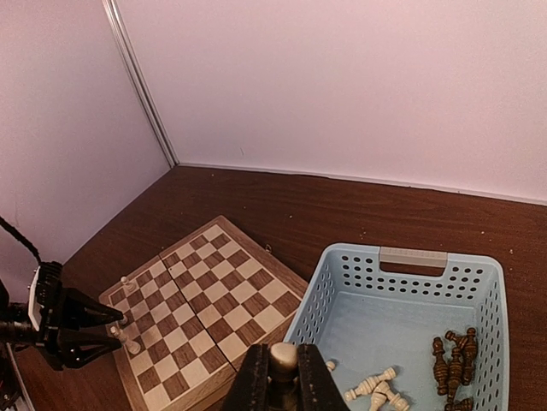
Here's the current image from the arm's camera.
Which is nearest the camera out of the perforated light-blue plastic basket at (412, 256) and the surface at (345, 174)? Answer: Pretty sure it's the perforated light-blue plastic basket at (412, 256).
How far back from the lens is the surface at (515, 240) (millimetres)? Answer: It's about 347 mm away.
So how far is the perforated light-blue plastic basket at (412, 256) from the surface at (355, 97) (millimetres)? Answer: Around 330 mm, point to point.
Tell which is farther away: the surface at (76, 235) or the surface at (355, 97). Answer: That would be the surface at (76, 235).
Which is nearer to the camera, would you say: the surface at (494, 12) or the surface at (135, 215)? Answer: It looks like the surface at (494, 12) is nearer.
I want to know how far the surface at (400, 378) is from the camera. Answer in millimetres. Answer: That's 256 mm.
